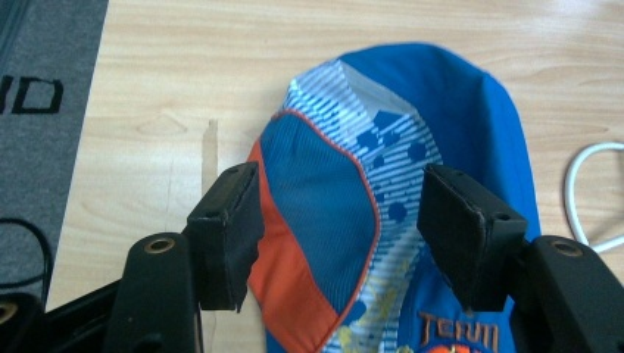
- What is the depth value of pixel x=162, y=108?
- Around 21.5 centimetres
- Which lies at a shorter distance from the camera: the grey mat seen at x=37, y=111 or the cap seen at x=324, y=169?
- The cap
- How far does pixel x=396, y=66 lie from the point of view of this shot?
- Around 16.2 centimetres
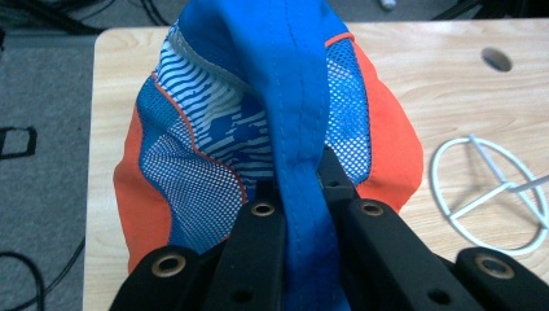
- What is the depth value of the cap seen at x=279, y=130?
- Around 8.3 centimetres
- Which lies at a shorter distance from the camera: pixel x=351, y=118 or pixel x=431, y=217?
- Pixel x=351, y=118
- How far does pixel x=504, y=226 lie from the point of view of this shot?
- Around 29.9 centimetres
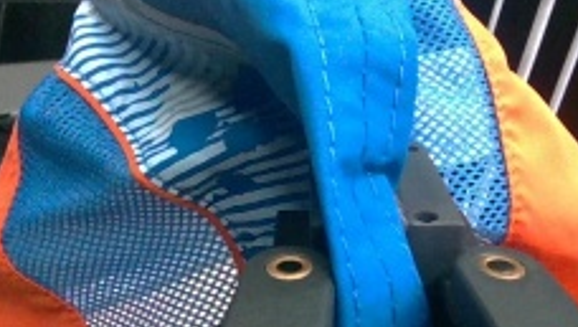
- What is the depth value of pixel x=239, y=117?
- Around 11.1 centimetres
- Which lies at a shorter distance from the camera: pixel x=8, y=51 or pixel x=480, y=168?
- Pixel x=480, y=168
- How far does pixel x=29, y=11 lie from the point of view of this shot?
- Around 163.2 centimetres
